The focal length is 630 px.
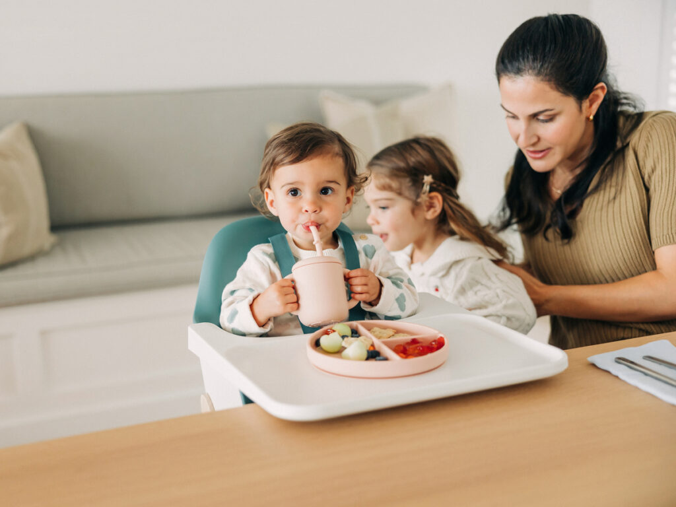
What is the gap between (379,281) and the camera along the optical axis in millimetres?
1009

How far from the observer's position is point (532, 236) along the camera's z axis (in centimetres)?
158

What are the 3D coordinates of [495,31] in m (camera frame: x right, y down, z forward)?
(0.91, -1.29, 3.62)

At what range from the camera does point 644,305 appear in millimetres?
1324

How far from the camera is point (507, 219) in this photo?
1.60 meters

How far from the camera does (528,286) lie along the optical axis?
4.68 feet

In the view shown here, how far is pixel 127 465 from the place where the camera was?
58cm

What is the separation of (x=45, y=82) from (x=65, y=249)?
853 millimetres

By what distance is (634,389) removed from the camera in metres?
0.71

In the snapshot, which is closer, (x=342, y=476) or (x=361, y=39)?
(x=342, y=476)

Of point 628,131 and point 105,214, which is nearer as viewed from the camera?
point 628,131

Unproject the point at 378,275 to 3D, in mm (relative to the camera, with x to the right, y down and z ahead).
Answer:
(71, 39, 1099)

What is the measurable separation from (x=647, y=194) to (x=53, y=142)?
2171mm

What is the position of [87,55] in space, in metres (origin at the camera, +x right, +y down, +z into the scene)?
(-1.09, -0.86, 2.72)

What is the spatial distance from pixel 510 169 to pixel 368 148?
122 centimetres

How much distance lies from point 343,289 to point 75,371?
1.59 meters

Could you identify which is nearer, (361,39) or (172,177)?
(172,177)

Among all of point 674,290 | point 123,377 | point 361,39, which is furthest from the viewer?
point 361,39

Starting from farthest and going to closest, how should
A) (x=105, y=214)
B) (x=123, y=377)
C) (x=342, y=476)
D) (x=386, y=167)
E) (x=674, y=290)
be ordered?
(x=105, y=214), (x=123, y=377), (x=386, y=167), (x=674, y=290), (x=342, y=476)

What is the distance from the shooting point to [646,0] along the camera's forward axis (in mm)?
3557

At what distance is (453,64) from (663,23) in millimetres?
1247

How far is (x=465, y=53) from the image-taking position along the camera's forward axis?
3.56 meters

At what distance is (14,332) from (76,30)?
1.38 metres
